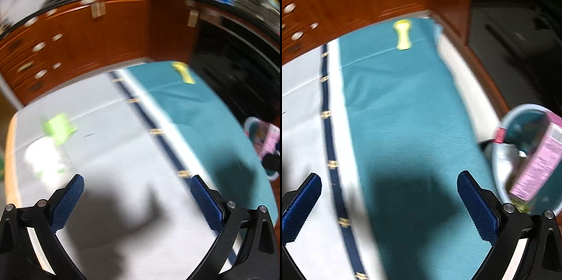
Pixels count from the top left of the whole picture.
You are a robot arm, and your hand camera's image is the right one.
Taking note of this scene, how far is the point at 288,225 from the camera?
0.169ft

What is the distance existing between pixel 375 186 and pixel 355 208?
0.044 metres

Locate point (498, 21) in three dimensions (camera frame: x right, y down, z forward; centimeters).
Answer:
(30.2, -40.5, 44.3)

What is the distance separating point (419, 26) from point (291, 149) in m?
0.373

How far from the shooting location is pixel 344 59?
11.49 inches

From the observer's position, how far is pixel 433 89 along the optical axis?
0.255m

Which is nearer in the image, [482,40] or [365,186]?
[365,186]

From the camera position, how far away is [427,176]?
215mm

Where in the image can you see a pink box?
[541, 162]

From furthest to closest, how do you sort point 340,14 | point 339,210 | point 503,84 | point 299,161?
point 340,14
point 503,84
point 299,161
point 339,210

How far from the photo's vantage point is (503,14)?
0.395 meters

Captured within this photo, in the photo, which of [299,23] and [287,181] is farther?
[299,23]

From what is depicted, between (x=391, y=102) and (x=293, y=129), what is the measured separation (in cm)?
19.6

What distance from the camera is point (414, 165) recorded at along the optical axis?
0.220m

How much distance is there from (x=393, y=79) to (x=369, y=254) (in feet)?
0.905

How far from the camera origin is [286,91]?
0.279 m

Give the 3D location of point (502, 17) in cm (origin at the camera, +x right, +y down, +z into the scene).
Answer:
(30.6, -39.9, 40.9)

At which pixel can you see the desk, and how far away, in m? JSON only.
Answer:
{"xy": [297, 105], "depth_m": 0.264}

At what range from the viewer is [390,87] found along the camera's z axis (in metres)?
0.261
